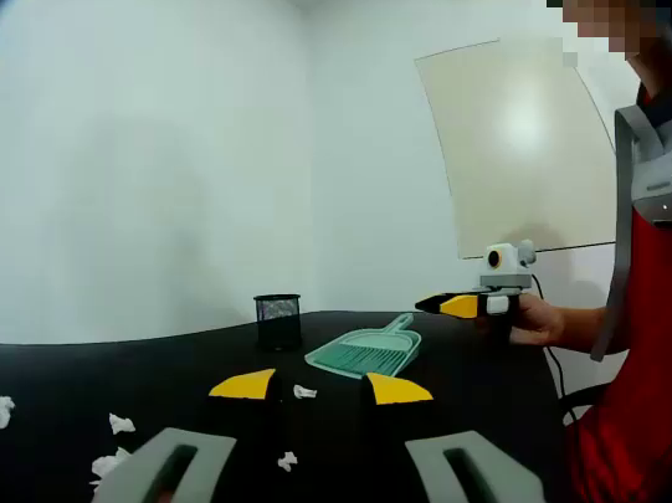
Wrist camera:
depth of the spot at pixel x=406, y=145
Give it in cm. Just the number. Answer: 79.8
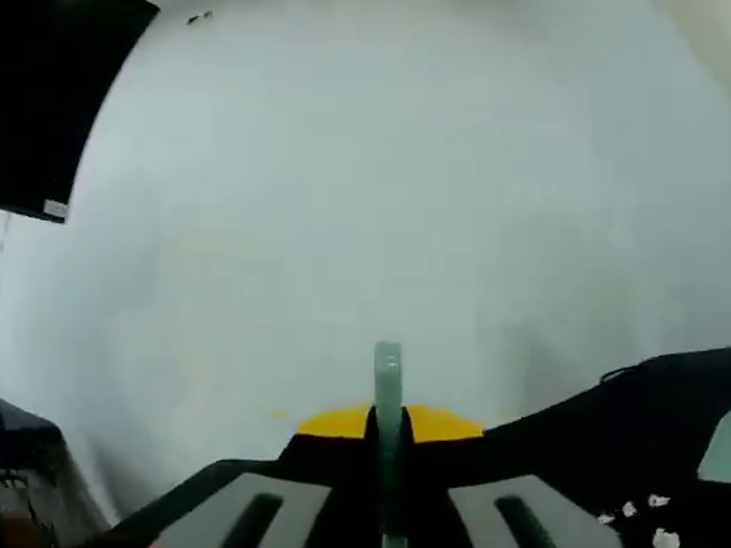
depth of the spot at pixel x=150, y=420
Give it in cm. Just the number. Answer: 56.2
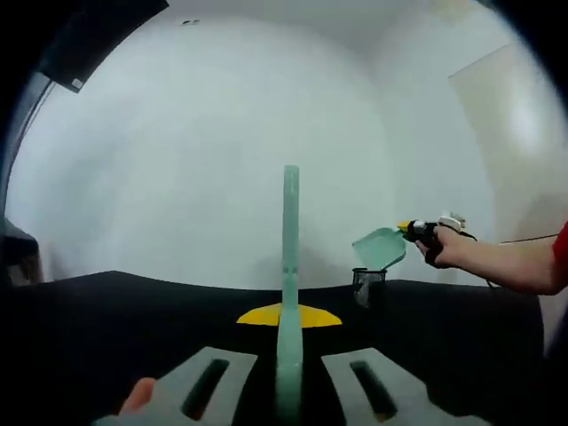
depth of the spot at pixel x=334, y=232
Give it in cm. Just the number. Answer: 69.7
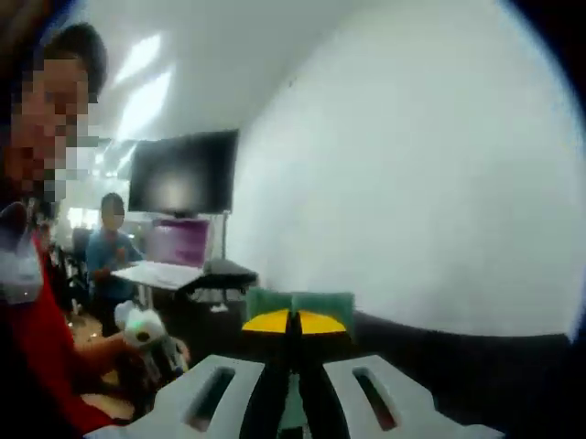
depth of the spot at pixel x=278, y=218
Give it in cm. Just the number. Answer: 131.4
